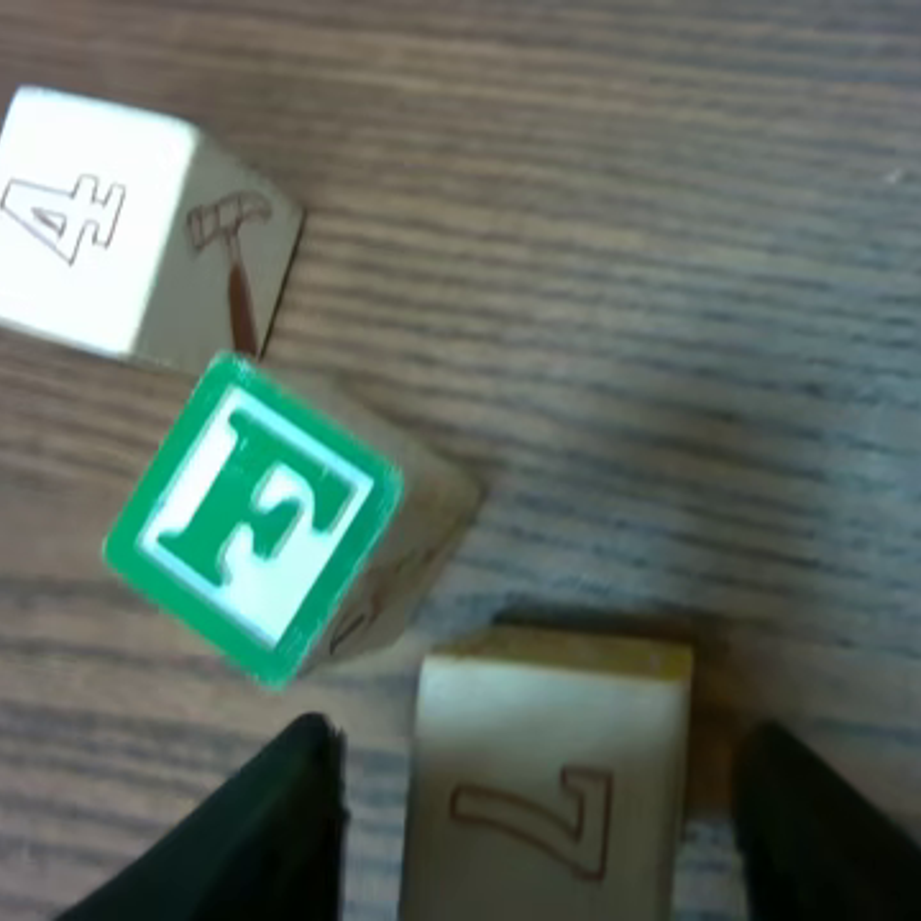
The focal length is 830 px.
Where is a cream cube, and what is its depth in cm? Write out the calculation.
Location: (126, 254)
Edges: (98, 350), (168, 115)
Span in the image = sqrt((168 - 98)**2 + (350 - 115)**2) = 245 px
Real span ~ 3.1 cm
Distance from the camera = focal length * real span / span in the image = 830 * 3.1 / 245 = 10.5 cm
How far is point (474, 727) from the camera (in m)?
0.091
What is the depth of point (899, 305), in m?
0.116
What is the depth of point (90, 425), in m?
0.138
